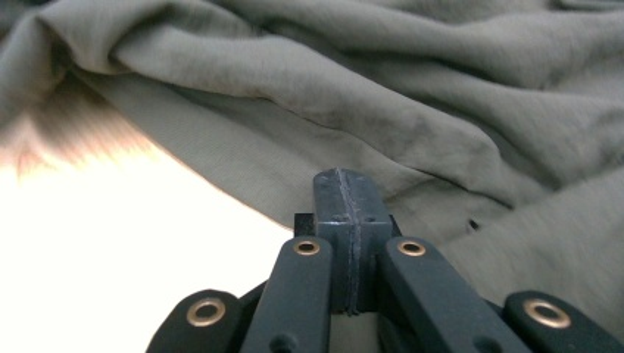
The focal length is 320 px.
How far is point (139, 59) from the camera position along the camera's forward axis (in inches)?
4.49

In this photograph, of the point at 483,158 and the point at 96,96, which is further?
the point at 96,96

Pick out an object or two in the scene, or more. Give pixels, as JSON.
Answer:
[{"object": "crumpled olive-green fabric shorts", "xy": [411, 94]}]

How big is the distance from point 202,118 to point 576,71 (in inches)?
6.06

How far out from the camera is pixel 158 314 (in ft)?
0.356

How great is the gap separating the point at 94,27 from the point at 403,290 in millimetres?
125

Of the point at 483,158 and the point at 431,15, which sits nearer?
the point at 483,158

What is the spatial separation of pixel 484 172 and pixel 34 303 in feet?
0.537

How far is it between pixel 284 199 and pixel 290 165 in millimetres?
16

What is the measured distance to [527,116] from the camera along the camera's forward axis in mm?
109

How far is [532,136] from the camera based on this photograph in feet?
0.347

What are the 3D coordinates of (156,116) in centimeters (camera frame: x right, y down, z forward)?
(-5.9, -2.2, 12.1)

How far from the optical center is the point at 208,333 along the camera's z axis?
0.050 meters

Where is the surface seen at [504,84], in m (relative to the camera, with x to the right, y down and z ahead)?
(0.076, -0.036, 0.126)

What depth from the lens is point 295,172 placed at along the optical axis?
0.111 meters

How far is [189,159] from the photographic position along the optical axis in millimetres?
112

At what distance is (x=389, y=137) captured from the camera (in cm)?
11.4

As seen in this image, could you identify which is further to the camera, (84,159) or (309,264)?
(84,159)
